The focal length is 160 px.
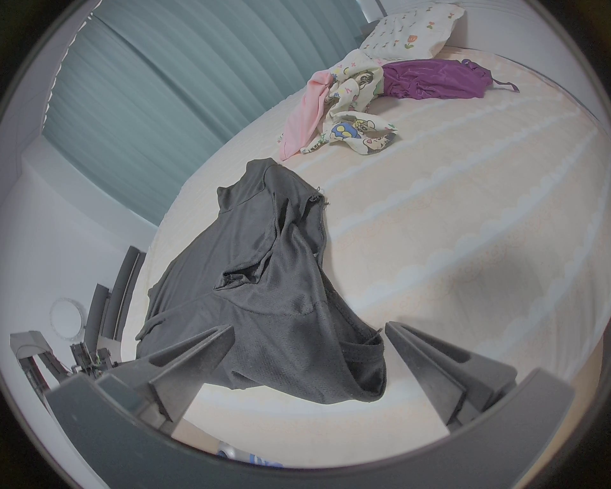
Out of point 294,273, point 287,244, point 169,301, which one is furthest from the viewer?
point 169,301

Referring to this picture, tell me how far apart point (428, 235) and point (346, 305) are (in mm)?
93

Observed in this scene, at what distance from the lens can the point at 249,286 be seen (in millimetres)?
187

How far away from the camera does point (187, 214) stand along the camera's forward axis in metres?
0.56

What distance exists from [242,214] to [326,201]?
161 millimetres

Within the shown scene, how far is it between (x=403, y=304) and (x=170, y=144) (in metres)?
2.10

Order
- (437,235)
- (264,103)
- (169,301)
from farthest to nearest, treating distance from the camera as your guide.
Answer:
(264,103), (169,301), (437,235)

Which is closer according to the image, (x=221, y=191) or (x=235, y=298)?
(x=235, y=298)

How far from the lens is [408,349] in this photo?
65 millimetres

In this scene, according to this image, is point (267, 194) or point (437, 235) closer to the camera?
point (437, 235)

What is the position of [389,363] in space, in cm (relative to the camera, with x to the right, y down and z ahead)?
(5.8, 8.1, 9.0)

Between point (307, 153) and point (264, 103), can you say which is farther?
point (264, 103)

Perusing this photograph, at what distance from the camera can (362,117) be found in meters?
0.19

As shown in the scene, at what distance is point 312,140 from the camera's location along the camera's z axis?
10.59 inches

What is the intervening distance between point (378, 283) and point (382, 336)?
0.04 m

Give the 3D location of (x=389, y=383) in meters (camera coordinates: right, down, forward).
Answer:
(0.058, 0.095, 0.085)

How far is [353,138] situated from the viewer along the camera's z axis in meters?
0.20

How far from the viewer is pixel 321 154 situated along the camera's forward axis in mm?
261

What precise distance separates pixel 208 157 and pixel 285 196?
174.7 centimetres

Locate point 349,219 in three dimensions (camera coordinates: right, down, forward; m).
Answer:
(0.048, -0.027, 0.172)

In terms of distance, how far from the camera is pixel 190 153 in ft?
4.40

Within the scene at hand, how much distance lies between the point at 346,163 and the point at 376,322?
0.674 ft

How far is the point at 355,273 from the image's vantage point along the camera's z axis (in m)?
0.14
